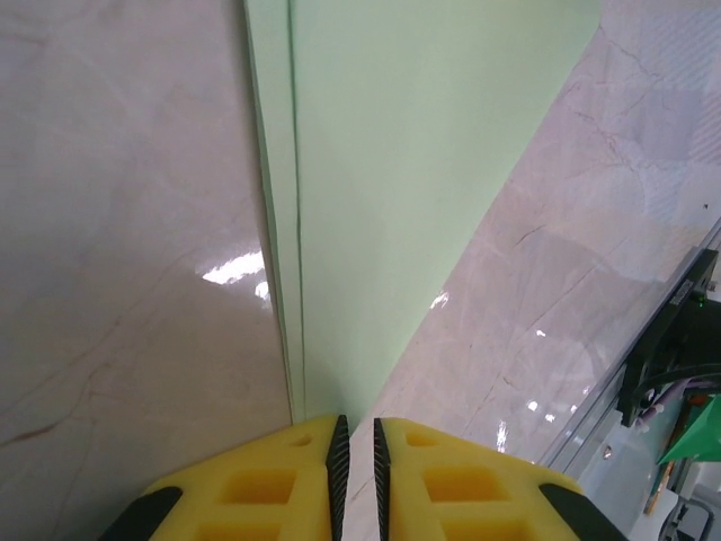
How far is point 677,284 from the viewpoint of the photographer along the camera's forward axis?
354 millimetres

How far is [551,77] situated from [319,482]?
11.1 centimetres

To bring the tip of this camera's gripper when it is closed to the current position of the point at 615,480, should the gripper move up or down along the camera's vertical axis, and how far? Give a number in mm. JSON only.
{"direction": "down", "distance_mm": 162}

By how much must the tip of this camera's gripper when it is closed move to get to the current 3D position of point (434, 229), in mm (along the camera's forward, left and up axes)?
(4, -17, 45)

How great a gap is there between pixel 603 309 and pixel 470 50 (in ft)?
0.567

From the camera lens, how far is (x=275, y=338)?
0.074 meters

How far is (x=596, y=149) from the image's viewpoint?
0.150m

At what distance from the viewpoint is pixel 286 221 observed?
69 mm

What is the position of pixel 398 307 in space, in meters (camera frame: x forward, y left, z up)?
(0.096, -0.010, -0.008)

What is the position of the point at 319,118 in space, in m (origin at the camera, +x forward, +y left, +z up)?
(0.068, 0.005, 0.023)

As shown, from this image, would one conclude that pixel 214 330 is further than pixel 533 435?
No

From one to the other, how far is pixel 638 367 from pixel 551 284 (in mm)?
198

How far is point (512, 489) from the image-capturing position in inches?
2.43

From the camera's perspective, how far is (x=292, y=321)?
0.249ft

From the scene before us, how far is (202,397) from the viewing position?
0.067 meters

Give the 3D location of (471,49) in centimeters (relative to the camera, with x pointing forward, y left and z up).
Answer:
(8.8, -2.4, 4.5)

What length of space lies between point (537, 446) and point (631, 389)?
15.0 centimetres

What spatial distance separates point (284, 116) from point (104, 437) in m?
0.050

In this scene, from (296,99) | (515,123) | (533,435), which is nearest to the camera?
(296,99)

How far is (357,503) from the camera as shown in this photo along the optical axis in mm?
108

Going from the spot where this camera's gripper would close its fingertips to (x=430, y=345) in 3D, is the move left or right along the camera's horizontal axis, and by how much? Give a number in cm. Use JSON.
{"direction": "right", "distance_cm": 1.8}

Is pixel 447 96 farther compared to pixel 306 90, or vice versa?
pixel 447 96

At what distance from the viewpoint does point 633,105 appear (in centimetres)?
16.3

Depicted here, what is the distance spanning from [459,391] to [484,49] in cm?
9.0

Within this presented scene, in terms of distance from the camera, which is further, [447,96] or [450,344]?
[450,344]

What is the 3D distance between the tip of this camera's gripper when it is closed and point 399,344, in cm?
2.2

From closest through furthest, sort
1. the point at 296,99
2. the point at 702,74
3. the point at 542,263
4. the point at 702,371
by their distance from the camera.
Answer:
the point at 296,99 < the point at 542,263 < the point at 702,74 < the point at 702,371
